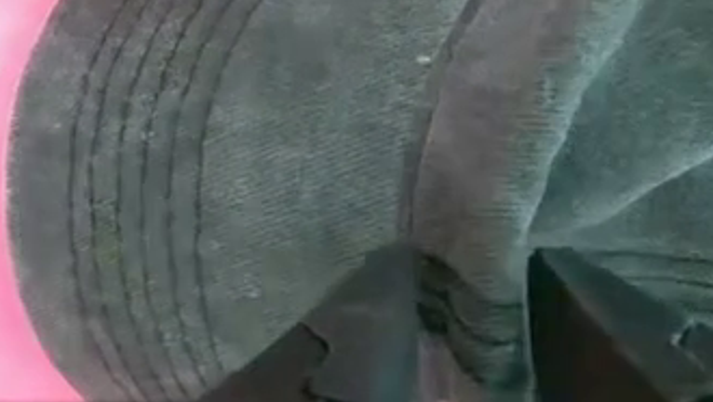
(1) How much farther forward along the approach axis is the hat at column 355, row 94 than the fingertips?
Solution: 1.6 centimeters
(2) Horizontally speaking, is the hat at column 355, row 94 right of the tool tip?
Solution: Nope
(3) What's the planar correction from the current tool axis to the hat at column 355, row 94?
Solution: 1.8 centimeters to the left and 2.2 centimeters up
